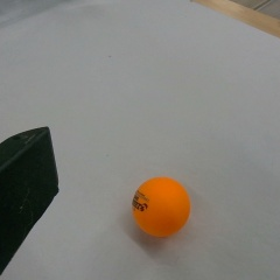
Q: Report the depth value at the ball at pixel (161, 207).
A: 15.9 cm
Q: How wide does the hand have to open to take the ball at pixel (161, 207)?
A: 3.9 cm
